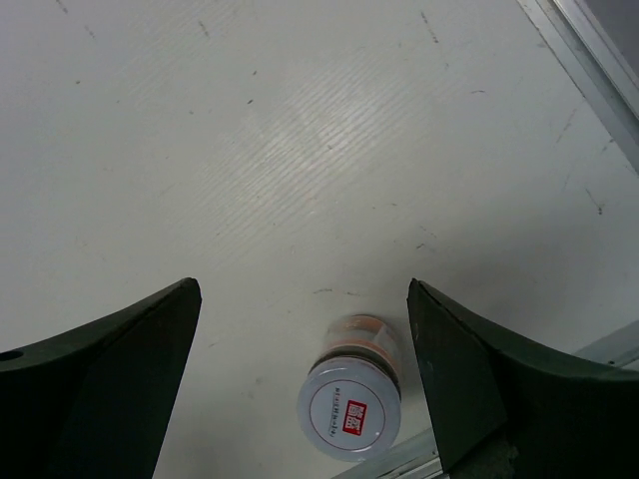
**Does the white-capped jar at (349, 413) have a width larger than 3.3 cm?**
yes

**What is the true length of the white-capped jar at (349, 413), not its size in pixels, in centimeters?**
10.0 cm

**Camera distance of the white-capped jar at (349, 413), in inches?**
8.9 in

